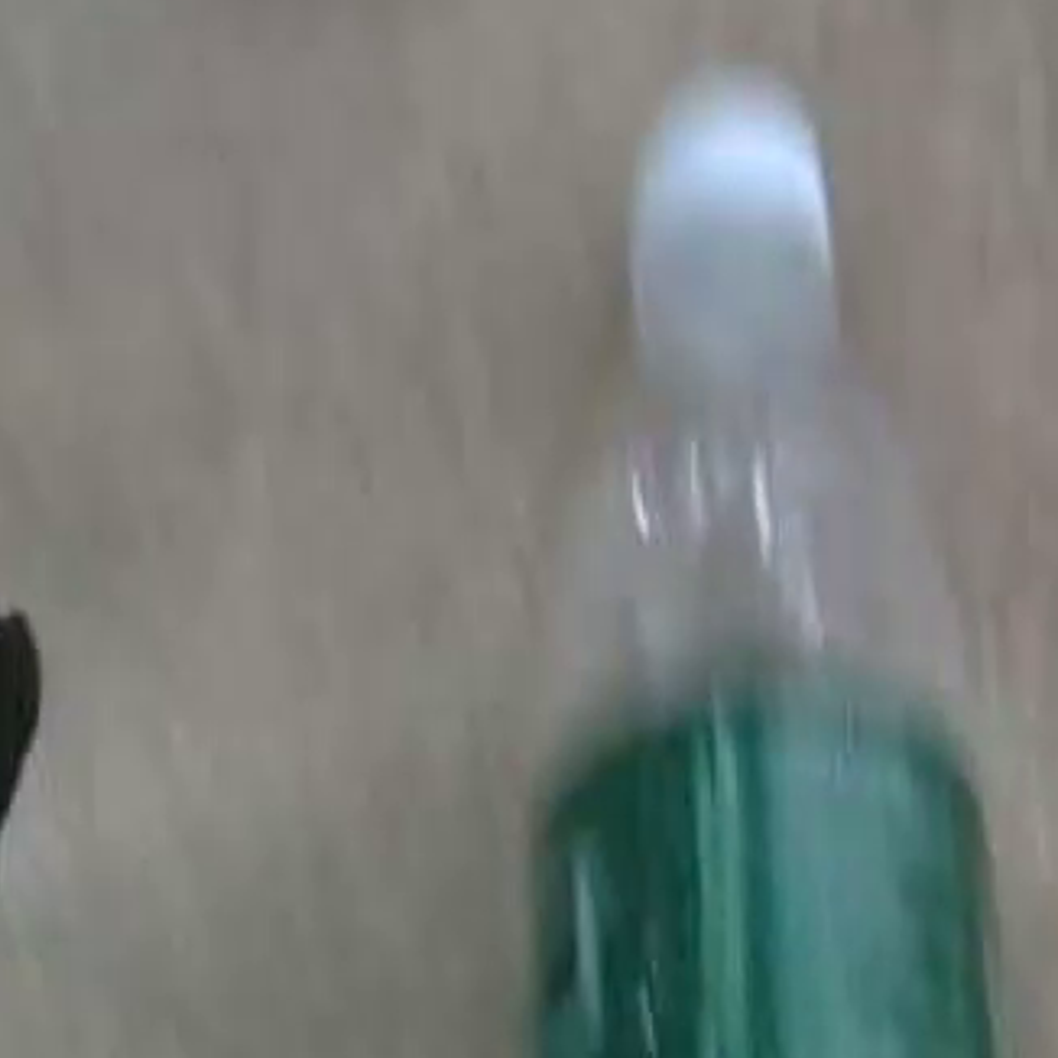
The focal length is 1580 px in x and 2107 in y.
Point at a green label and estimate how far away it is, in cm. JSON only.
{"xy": [767, 1043], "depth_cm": 16.4}
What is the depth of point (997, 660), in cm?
25.5
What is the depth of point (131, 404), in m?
0.26
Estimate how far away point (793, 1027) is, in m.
0.17
